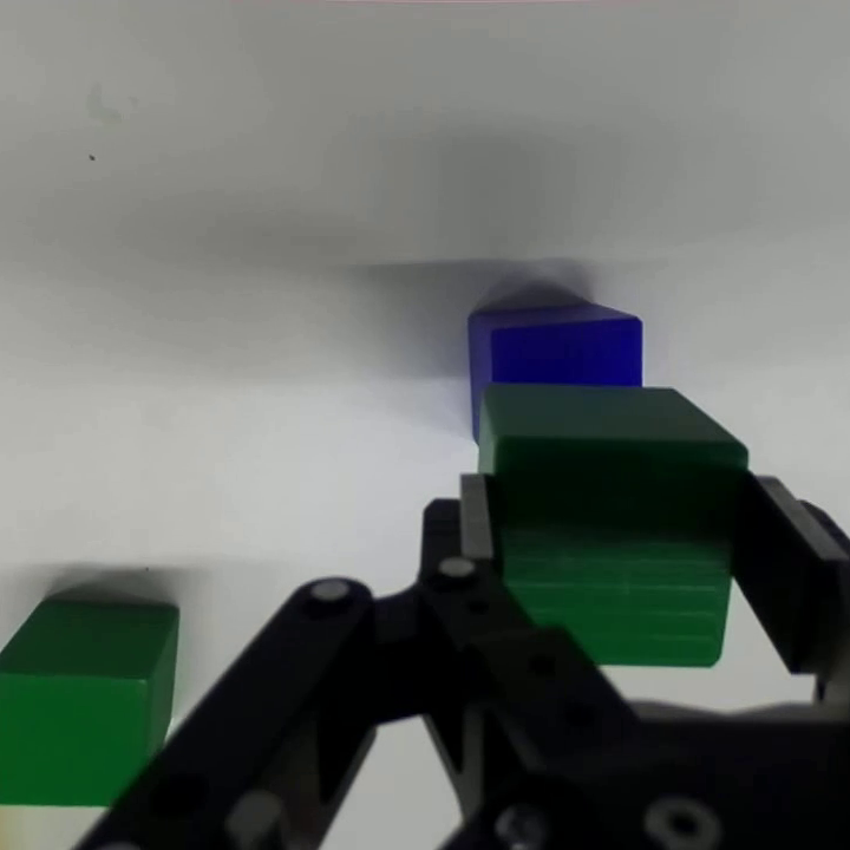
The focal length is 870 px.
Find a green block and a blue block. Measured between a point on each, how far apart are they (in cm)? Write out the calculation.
Green block: at (84, 668), depth ≈ 27.3 cm
Blue block: at (571, 344), depth ≈ 26.2 cm
Gap in the image plane ≈ 18.3 cm
Depth gap = 27.3 − 26.2 = 1.1 cm
Straight-line distance = √(gap in the image plane² + depth gap²) = √(18.3² + 1.1²) = 18.3 cm
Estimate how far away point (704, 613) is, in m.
0.173
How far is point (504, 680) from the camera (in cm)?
9.8
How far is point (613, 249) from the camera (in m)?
0.309
